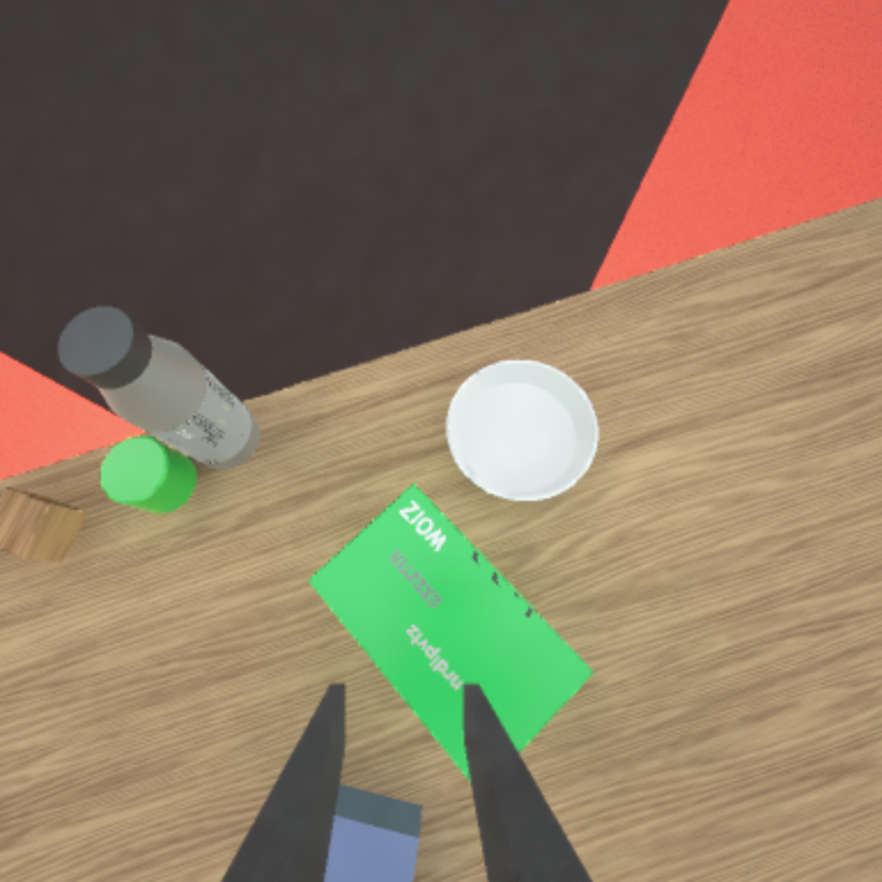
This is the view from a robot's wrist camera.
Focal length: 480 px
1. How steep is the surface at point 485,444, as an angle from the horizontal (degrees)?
0°.
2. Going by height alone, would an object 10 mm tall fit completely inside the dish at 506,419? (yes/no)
Yes.
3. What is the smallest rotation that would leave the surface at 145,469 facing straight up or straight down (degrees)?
0°.
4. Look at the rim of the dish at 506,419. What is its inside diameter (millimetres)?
79 mm.
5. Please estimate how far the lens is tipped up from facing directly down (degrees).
18°.
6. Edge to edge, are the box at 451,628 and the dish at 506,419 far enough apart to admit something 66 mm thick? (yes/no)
No.
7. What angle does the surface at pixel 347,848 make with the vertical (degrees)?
90°.
